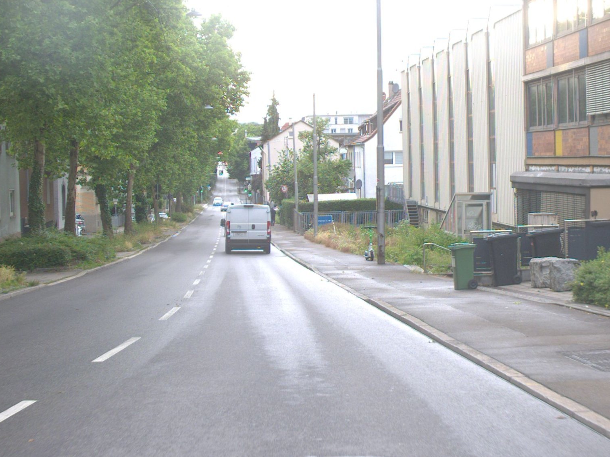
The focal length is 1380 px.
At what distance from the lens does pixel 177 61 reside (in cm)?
6461

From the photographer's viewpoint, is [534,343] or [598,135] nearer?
[534,343]

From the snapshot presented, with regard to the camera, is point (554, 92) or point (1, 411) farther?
point (554, 92)

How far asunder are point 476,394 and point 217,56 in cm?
6973

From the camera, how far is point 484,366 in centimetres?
1362

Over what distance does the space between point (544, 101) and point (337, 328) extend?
39.1m

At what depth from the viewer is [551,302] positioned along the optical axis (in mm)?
22255

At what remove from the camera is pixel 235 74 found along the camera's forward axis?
79.0 metres

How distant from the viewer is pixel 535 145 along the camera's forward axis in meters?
57.0

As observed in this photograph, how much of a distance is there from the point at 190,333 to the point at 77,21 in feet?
68.4

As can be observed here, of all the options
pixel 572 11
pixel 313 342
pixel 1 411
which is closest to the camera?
pixel 1 411

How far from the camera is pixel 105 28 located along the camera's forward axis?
36.5 meters

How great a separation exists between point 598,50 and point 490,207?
1152cm

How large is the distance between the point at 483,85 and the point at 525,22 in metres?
10.4

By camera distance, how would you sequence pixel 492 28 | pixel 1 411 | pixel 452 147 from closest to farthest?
pixel 1 411
pixel 492 28
pixel 452 147

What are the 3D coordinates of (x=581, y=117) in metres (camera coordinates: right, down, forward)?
(9.92, -3.94, 49.49)

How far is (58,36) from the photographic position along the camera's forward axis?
3649 cm

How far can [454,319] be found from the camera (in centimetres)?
1915

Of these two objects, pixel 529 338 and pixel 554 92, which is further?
pixel 554 92

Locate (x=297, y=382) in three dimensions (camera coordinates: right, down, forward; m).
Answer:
(-0.07, 1.38, 12.47)

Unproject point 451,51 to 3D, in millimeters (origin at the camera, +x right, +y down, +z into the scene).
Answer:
(8384, -10027, 78864)

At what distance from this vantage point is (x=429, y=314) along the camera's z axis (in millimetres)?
20048

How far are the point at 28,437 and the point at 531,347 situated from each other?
22.6 ft
